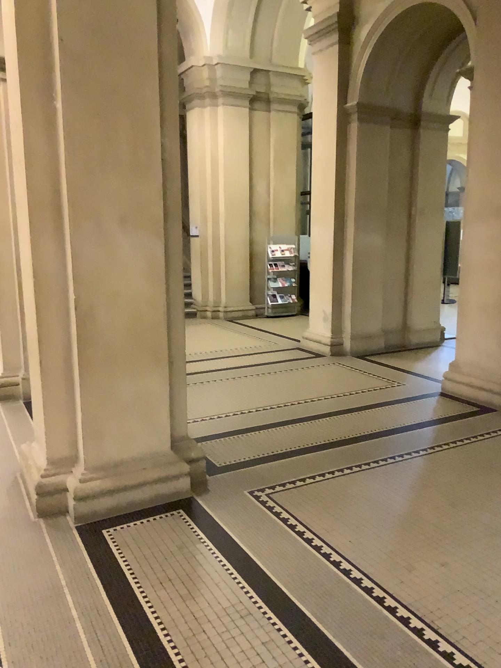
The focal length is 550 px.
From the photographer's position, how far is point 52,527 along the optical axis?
314 cm

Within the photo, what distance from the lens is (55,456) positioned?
3.36m

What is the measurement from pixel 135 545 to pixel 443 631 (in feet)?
5.06

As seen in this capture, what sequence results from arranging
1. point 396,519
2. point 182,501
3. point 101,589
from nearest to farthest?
point 101,589 → point 396,519 → point 182,501

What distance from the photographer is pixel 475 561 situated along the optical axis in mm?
2766

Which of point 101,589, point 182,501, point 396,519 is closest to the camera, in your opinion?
point 101,589

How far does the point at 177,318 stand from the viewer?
3.53 metres

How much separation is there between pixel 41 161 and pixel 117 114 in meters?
0.51

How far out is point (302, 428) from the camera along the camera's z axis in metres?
4.64

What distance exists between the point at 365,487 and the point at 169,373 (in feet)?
4.77

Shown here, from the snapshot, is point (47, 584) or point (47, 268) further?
point (47, 268)

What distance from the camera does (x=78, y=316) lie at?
3162 mm

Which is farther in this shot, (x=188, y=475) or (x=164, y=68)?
(x=188, y=475)

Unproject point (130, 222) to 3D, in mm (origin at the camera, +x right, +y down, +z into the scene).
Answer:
(-685, -604, 3189)

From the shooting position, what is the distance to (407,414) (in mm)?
4887

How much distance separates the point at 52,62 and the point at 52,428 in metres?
2.07

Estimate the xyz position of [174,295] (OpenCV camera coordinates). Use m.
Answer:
(-0.47, -0.20, 3.48)

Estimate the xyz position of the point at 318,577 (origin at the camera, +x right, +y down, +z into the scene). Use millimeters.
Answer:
(329, 1194, 2645)

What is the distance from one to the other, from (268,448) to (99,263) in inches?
76.8

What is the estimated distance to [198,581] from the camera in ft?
8.56

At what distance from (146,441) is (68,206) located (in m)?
1.48

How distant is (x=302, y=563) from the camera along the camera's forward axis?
2750mm

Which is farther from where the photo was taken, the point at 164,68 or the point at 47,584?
the point at 164,68
